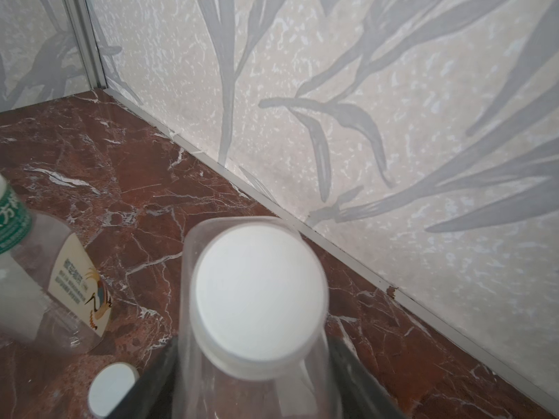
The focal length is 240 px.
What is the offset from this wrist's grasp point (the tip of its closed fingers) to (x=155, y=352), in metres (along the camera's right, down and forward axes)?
(-0.118, 0.086, 0.134)

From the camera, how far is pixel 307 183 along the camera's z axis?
384 millimetres

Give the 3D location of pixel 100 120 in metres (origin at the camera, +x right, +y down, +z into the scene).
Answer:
(-0.354, -0.165, 0.430)

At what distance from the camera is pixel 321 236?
408mm

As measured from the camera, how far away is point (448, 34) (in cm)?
22.8

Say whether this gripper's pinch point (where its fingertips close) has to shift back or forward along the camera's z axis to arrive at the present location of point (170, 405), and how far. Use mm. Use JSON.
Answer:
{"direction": "back", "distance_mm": 21}

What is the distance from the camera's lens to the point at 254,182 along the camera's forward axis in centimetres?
43.9

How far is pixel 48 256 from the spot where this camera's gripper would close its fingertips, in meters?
0.148

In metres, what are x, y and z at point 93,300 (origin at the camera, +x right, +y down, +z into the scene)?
(-0.167, 0.076, 0.192)

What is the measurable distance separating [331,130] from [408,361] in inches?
11.11

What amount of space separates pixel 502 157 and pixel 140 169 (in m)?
0.468

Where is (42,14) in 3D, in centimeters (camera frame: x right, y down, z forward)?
(-45.7, -35.1, 40.7)

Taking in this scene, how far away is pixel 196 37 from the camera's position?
13.92 inches

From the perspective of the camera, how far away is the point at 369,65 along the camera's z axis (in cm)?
26.7

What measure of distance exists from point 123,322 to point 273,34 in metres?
0.362

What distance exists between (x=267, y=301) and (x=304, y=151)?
31.3 cm

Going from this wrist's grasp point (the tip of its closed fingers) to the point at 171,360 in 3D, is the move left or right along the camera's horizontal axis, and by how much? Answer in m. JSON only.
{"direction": "left", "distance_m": 0.026}

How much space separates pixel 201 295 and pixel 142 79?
1.828ft

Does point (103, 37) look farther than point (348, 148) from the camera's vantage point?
Yes

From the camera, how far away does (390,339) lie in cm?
31.1

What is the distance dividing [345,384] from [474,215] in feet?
0.966

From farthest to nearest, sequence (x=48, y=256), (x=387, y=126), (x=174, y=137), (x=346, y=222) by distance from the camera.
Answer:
(x=174, y=137) → (x=346, y=222) → (x=387, y=126) → (x=48, y=256)

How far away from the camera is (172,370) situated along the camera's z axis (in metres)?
0.072

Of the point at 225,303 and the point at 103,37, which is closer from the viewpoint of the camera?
the point at 225,303

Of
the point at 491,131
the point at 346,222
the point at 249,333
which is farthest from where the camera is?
the point at 346,222

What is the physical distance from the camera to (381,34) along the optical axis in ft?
0.819

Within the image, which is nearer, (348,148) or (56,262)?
(56,262)
